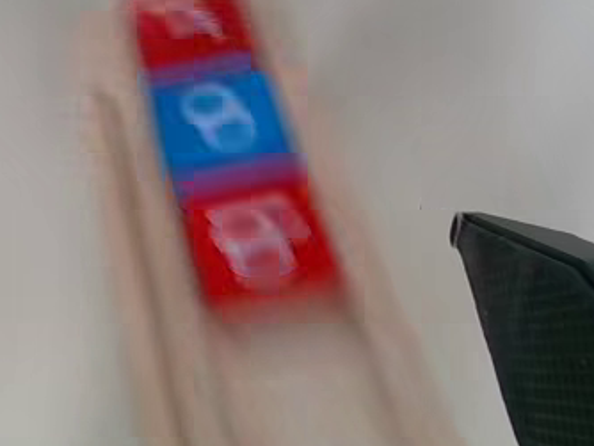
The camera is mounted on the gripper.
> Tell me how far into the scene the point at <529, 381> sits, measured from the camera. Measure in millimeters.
~91 mm
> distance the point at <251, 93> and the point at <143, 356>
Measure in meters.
~0.068 m
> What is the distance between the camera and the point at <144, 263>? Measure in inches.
~6.0 in
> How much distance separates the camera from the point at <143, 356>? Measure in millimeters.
~145 mm
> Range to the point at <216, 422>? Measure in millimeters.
~143 mm
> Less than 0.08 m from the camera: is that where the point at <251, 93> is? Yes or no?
No
